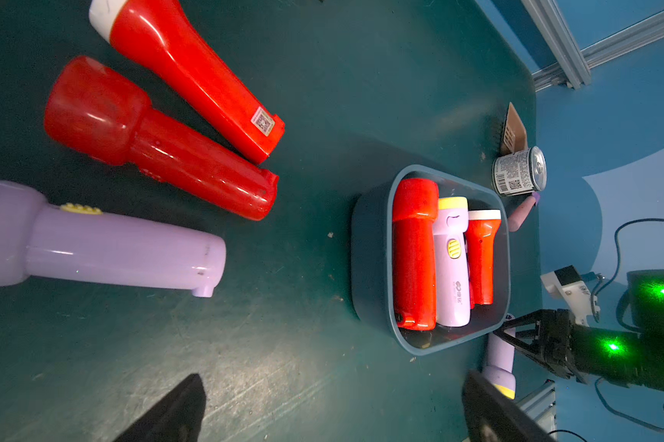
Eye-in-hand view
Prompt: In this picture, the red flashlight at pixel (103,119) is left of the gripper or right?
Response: Left.

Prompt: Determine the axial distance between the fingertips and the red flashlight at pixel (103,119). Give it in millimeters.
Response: Looks like 73 millimeters.

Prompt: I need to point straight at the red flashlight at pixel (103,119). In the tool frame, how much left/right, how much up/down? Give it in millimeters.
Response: You'd move 113 millimeters left and 74 millimeters up.

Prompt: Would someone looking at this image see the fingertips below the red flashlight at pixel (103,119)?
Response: Yes.

